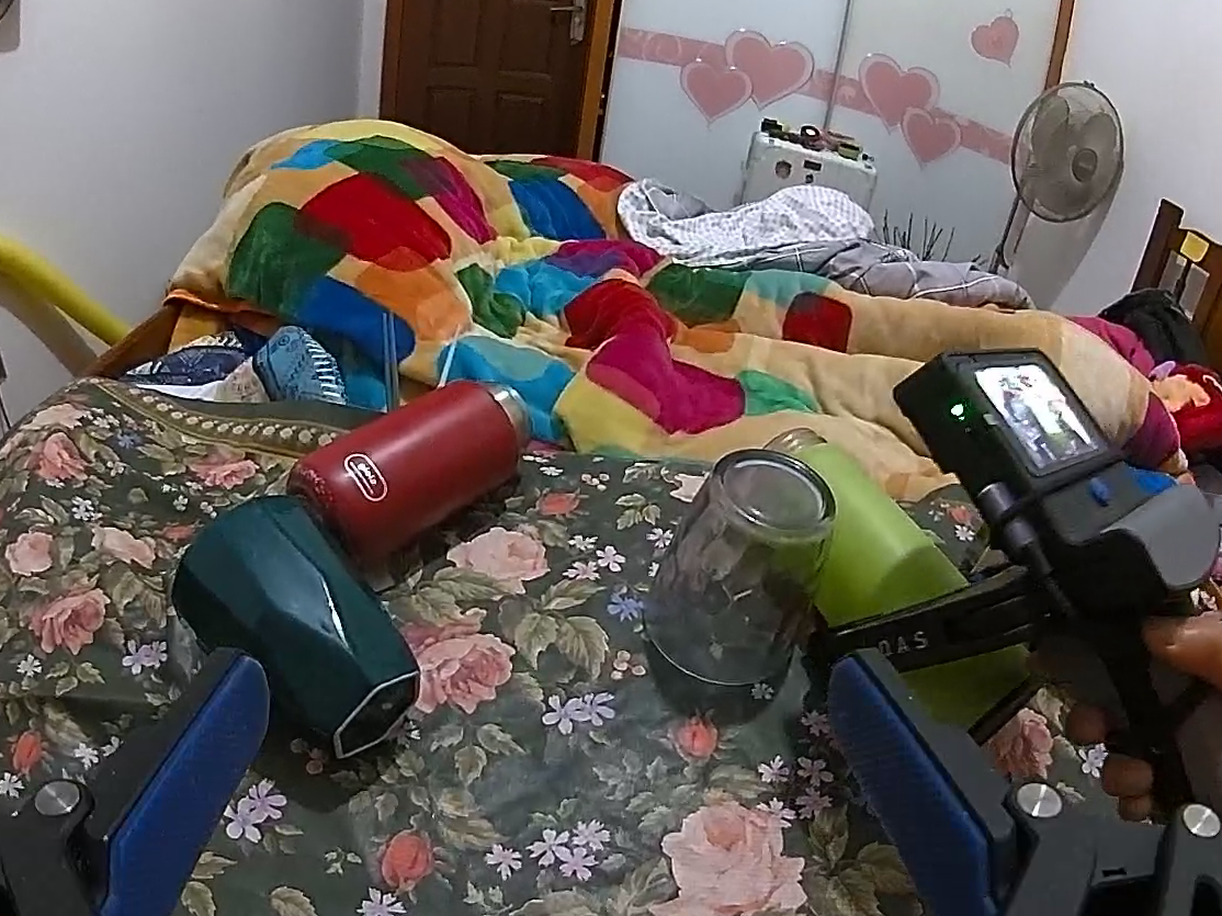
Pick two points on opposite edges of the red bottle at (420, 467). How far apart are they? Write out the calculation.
Real span ≈ 5.9 cm
Edge pixels: (387, 414), (452, 517)
Apparent span = √((452 − 387)² + (517 − 414)²) = 122 px
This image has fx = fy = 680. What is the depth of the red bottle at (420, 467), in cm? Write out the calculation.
Depth = focal length × real span / apparent span = 680 × 5.9 / 122 = 32.9 cm
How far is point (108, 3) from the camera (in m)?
0.97
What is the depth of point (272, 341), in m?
0.63
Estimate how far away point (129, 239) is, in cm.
134.3
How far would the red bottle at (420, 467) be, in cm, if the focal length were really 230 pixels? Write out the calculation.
Depth = focal length × real span / apparent span = 230 × 5.9 / 122 = 11.1 cm
